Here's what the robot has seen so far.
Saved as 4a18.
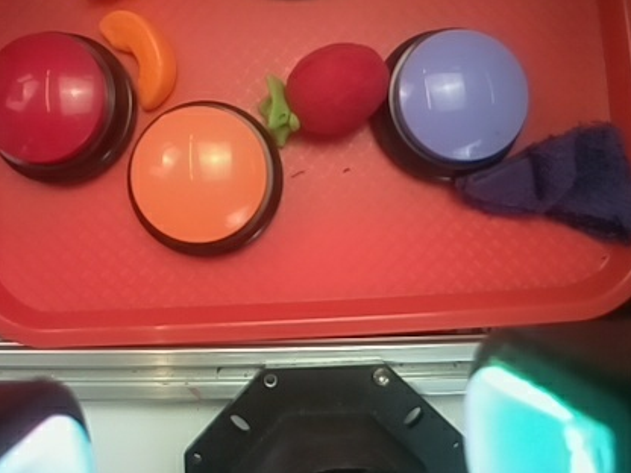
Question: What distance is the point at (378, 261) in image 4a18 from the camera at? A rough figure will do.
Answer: Approximately 298 millimeters.

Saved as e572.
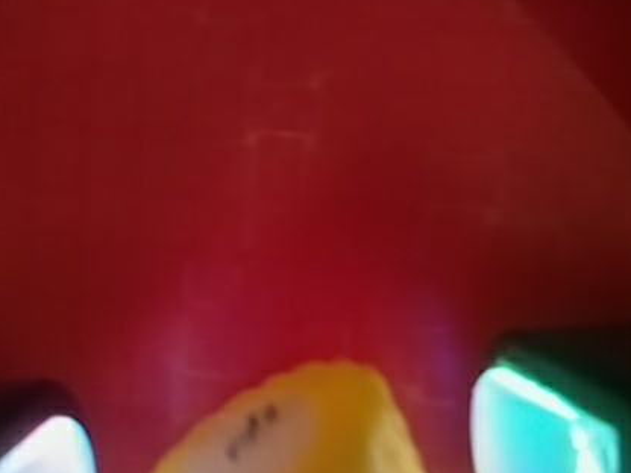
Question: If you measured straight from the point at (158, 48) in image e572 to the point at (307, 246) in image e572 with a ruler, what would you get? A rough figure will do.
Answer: The distance is about 40 millimeters.

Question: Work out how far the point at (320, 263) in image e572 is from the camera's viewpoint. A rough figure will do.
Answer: Approximately 82 millimeters.

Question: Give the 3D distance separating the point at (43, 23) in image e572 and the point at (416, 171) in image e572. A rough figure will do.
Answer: approx 66 millimeters

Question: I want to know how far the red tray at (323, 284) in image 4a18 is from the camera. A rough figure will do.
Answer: That's 295 millimeters.

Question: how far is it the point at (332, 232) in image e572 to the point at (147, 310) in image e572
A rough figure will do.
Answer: Just about 34 millimeters.

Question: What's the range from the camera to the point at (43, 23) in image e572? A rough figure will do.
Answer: The depth is 77 millimeters.

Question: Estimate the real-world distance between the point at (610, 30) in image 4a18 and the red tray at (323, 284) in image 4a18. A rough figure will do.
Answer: Around 239 millimeters, point to point.

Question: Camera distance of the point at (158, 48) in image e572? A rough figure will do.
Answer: Close to 79 millimeters.

